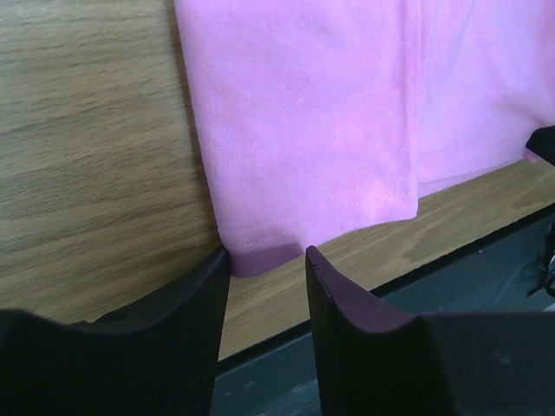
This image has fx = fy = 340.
Question: Which of the two, the dark rail at (486, 251) or point (107, 235), is further from the camera?
Answer: the dark rail at (486, 251)

Question: Which of the two, point (159, 308) or the shirt at (329, 113), is further from the camera?
Answer: the shirt at (329, 113)

Question: Which of the two, point (126, 180) or point (57, 37), is further from the camera?
Answer: point (126, 180)

Question: Which of the two, point (187, 286) or point (308, 14), is further from the camera?
Answer: point (308, 14)

Question: The dark rail at (486, 251) and point (187, 286): distance in mm?
Answer: approximately 246 millimetres

Question: Depth estimate for point (26, 97), please. In mm, please.
Answer: approximately 99 millimetres

Question: Calculate the distance from point (308, 14) to the shirt at (329, 113). In mm, please.
Answer: approximately 39 millimetres

